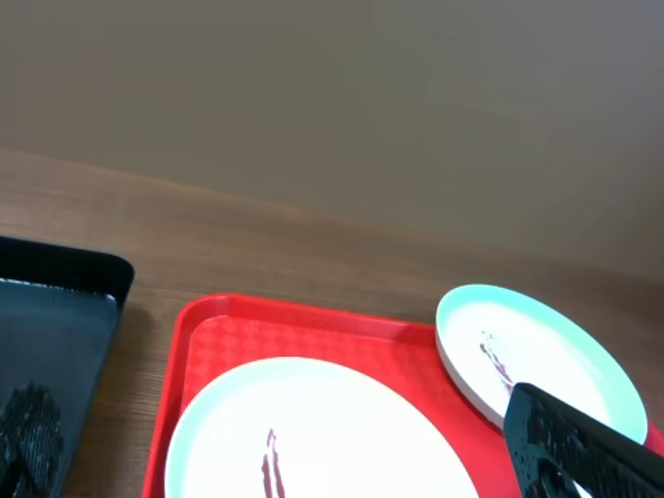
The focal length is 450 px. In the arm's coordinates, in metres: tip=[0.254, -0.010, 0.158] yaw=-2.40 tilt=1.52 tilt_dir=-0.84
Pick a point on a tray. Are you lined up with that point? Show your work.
Tray: pixel (241, 339)
Going straight down, the gripper lands: below the image
Offset right in the image ≈ 0.010 m
Offset up in the image ≈ 0.218 m
Image right, in the arm's axes = (cos(yaw), sin(yaw)) = (cos(-2.40), sin(-2.40)) = (-0.737, -0.675)
Image up, in the arm's axes = (-sin(yaw), cos(yaw)) = (0.675, -0.737)
Move = offset right × image right + offset up × image up = 0.010 × (-0.737, -0.675) + 0.218 × (0.675, -0.737) = (0.140, -0.167) m
Goal = tip + move = (0.254, -0.010) + (0.140, -0.167) = (0.394, -0.177) m
Length of the move = √(0.140² + (-0.167)²) = 0.218 m
Lined up (within 0.02 m)? 0.218 ≥ 0.02, so no
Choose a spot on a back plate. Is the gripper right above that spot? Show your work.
Back plate: pixel (540, 361)
Going straight down, the gripper lands: below the image
Offset right in the image ≈ 0.295 m
Offset up in the image ≈ 0.253 m
Image right, in the arm's axes = (cos(yaw), sin(yaw)) = (cos(-2.40), sin(-2.40)) = (-0.737, -0.675)
Image up, in the arm's axes = (-sin(yaw), cos(yaw)) = (0.675, -0.737)
Move = offset right × image right + offset up × image up = 0.295 × (-0.737, -0.675) + 0.253 × (0.675, -0.737) = (-0.047, -0.386) m
Goal = tip + move = (0.254, -0.010) + (-0.047, -0.386) = (0.207, -0.396) m
Length of the move = √((-0.047)² + (-0.386)²) = 0.389 m
Lined up (within 0.02 m)? 0.389 ≥ 0.02, so no
